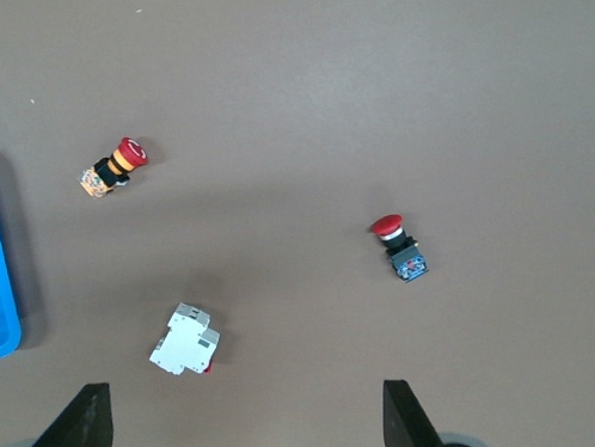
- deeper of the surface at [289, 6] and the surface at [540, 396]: surface at [540, 396]
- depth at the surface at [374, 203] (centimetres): 57.3
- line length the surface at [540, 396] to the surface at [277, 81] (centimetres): 53.7
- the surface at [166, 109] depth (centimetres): 54.4
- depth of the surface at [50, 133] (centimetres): 54.4
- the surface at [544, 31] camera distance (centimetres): 53.9
